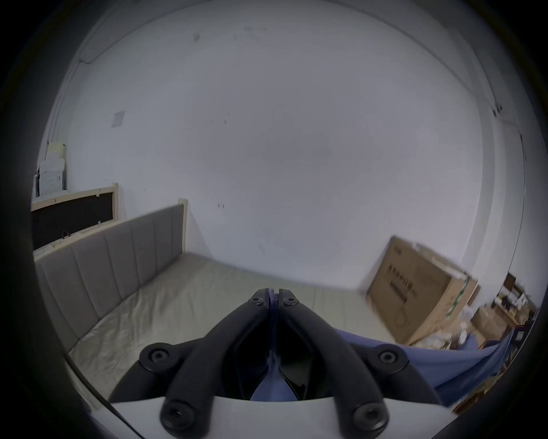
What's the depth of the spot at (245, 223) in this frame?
1056mm
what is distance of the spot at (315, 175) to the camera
953mm
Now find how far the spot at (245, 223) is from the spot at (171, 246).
525mm
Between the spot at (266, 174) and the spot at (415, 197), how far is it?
1135mm
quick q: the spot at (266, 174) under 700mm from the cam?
no
